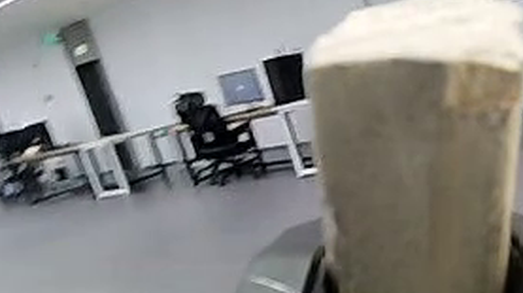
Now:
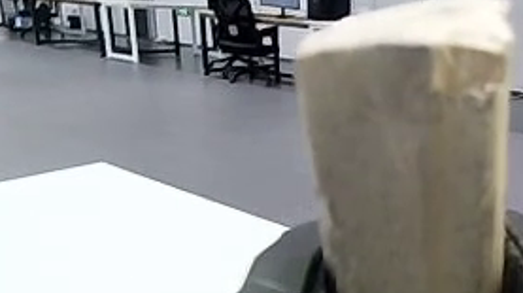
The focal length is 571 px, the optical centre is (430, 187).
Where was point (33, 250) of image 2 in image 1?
out of view
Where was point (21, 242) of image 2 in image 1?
out of view
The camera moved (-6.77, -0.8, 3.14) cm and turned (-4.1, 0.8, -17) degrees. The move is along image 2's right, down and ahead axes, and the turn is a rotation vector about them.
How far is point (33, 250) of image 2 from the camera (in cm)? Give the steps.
In image 1: out of view, so can't triangulate
Estimated depth ≈ 54.4 cm
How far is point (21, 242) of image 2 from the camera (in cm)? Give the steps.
In image 1: out of view, so can't triangulate
Estimated depth ≈ 55.5 cm
